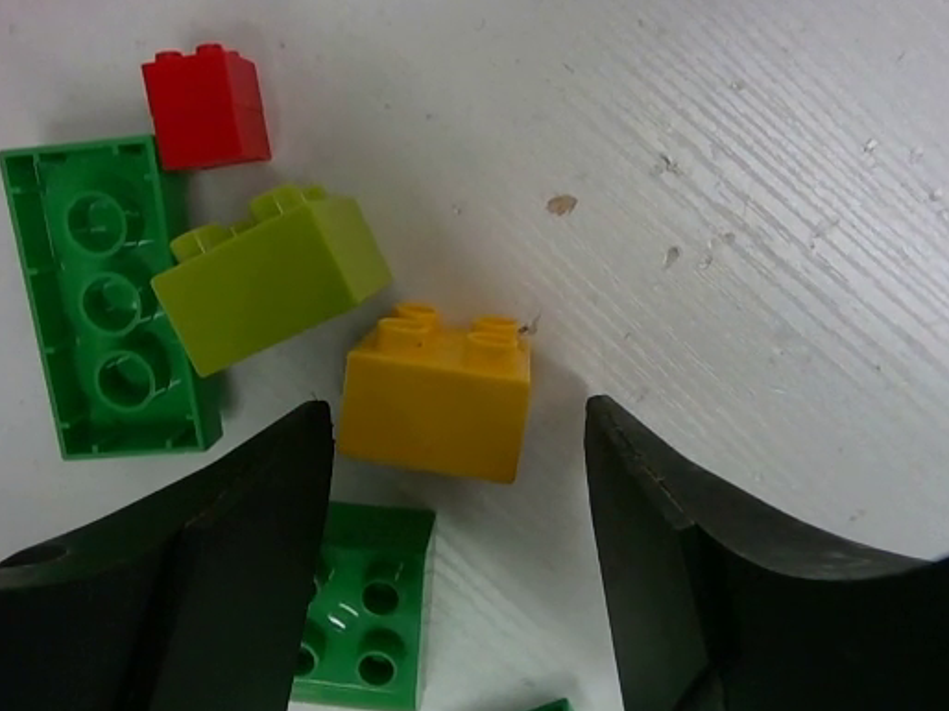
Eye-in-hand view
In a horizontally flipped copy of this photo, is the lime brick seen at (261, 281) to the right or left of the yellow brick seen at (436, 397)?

Right.

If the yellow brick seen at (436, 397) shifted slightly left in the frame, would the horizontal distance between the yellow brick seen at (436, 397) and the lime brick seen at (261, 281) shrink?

Yes.

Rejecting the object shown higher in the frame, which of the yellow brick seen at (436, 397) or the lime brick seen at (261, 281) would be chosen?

The yellow brick.

